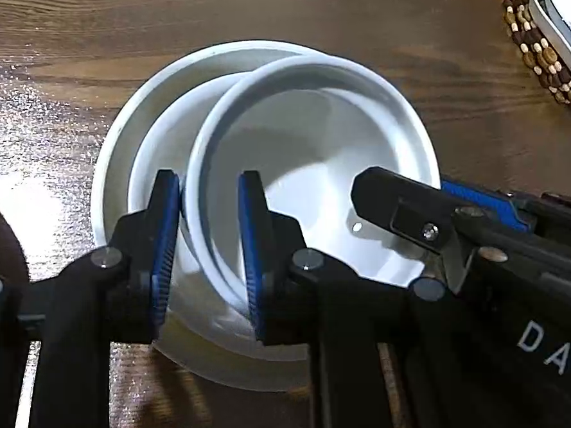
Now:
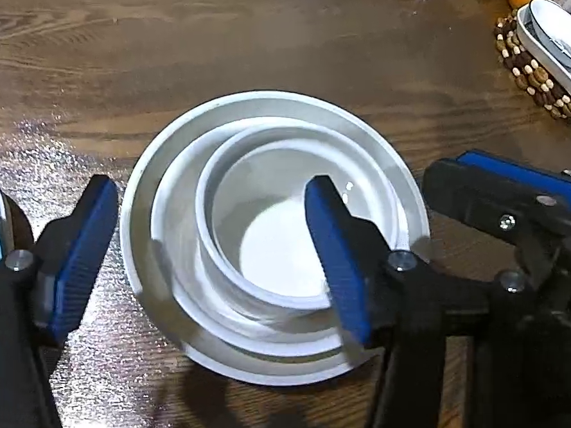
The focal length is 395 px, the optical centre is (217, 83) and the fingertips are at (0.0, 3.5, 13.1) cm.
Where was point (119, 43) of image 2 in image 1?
out of view
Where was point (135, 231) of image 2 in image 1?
[109, 193]
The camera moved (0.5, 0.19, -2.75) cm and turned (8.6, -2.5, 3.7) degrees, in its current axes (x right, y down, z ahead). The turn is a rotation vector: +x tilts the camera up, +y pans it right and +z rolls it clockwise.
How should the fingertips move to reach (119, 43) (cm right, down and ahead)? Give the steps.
In image 1: out of view, so can't triangulate
Estimated depth ≈ 30.0 cm
Right of the camera ≈ -7.6 cm
Down from the camera ≈ -3.1 cm
Offset = (right, down, depth) - fingertips = (-7.6, -3.1, 30.0) - (0.0, 3.5, 13.1) = (-7.6, -6.6, 16.9) cm
If I closed now, would that point be between the fingertips? no
